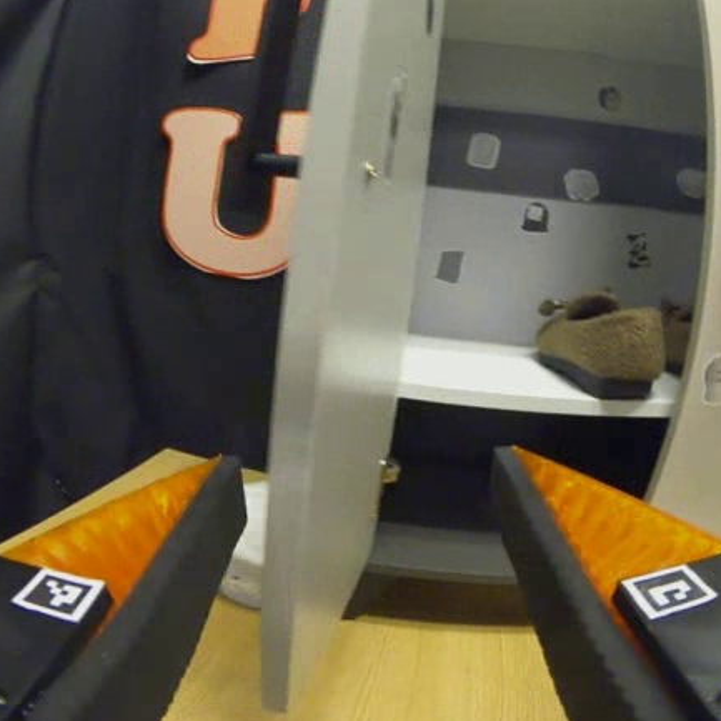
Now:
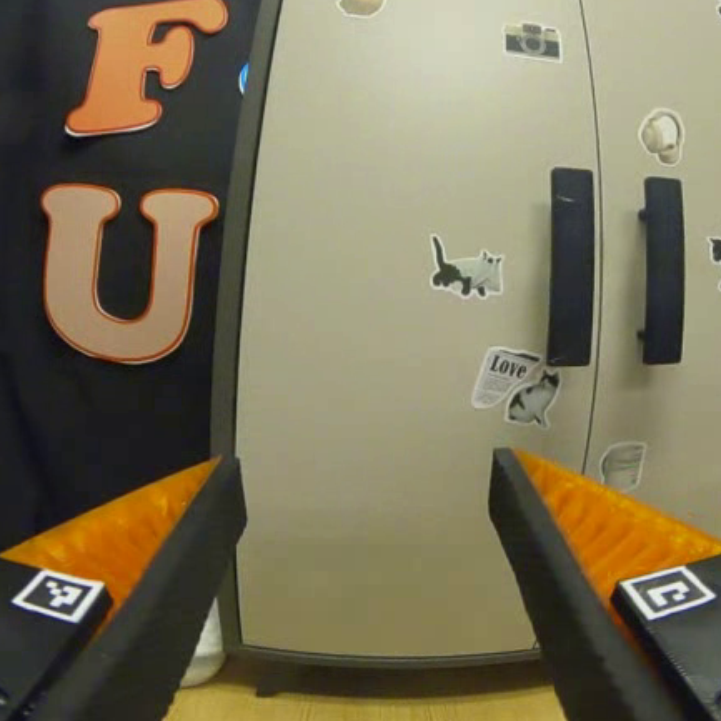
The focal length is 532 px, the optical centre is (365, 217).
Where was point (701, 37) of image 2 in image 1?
out of view
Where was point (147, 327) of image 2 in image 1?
[265, 242]
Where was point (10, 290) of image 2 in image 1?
[128, 209]
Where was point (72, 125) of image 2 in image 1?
[194, 54]
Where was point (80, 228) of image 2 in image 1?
[202, 149]
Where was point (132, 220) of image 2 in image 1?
[253, 141]
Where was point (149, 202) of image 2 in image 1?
[270, 124]
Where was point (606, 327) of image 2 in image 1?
[717, 234]
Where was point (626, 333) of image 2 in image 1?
out of view
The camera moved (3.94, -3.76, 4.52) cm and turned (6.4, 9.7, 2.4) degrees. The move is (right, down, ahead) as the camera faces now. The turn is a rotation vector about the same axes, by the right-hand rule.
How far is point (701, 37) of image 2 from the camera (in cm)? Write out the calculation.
In image 1: out of view, so can't triangulate
Depth by eye ~ 38.7 cm
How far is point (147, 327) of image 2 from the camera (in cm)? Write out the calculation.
In image 1: (265, 242)
Lens distortion: too large to triangulate
Depth by eye ~ 81.1 cm
